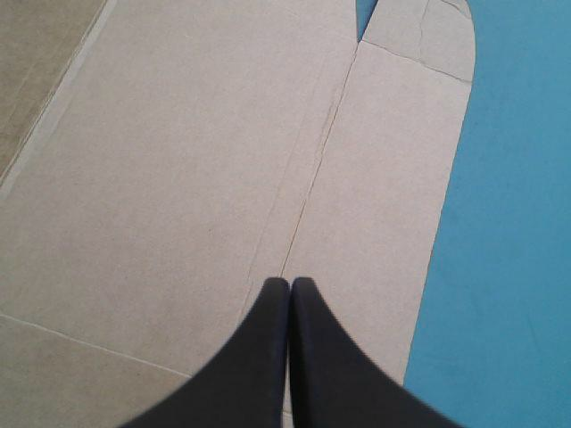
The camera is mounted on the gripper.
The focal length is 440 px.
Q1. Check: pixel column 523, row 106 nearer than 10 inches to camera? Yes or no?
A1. no

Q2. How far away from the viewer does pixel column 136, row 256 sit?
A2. 11.1 inches

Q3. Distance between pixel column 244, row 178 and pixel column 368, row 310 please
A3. 4.9 inches

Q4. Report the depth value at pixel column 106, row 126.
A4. 11.9 inches

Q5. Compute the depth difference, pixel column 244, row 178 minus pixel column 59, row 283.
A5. 1.6 inches

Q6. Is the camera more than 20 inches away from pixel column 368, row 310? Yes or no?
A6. no

